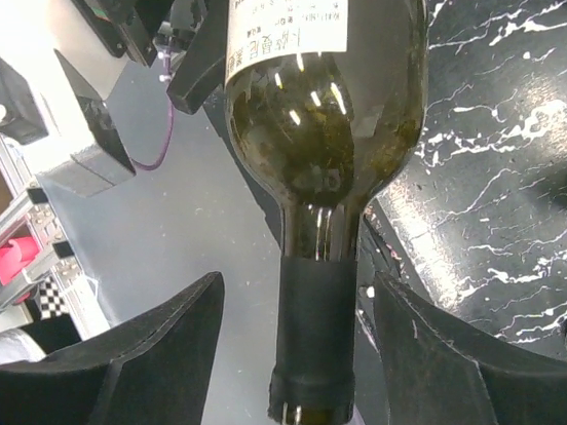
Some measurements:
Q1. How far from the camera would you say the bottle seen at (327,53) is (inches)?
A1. 4.7

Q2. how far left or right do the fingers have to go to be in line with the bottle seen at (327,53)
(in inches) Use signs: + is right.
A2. 0.4

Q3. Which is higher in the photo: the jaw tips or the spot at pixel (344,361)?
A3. the jaw tips

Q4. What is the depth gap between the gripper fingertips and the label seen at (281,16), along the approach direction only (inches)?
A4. 1.7

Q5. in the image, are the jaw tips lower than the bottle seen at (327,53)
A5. yes

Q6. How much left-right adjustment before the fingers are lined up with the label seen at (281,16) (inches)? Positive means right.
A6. -0.2

